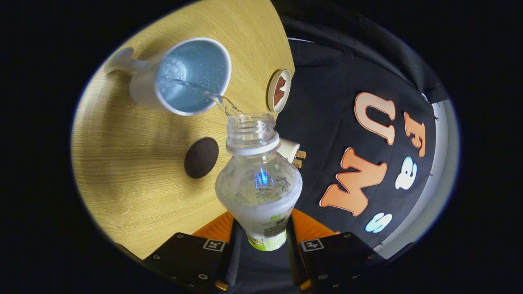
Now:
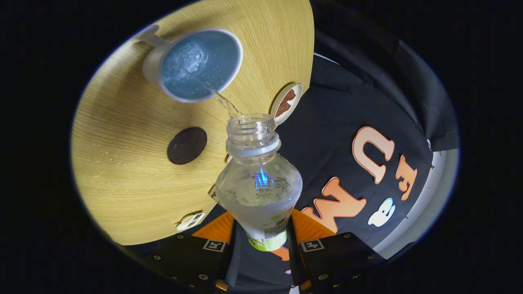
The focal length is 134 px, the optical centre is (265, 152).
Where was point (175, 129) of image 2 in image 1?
[185, 145]
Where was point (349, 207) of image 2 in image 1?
[372, 174]
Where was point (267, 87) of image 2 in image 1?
[257, 81]
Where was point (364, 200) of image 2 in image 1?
[384, 164]
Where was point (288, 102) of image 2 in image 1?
[281, 89]
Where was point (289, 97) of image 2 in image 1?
[280, 84]
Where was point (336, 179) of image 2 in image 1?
[350, 149]
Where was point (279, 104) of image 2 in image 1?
[274, 93]
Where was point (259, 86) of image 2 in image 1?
[249, 81]
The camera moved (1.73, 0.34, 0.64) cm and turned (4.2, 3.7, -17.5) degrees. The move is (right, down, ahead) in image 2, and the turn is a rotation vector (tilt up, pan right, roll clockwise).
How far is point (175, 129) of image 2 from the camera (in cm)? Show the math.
In image 1: (185, 145)
Lens distortion: too large to triangulate
Estimated depth ≈ 23.2 cm
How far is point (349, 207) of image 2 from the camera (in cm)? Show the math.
In image 1: (372, 174)
Lens distortion: too large to triangulate
Estimated depth ≈ 56.4 cm
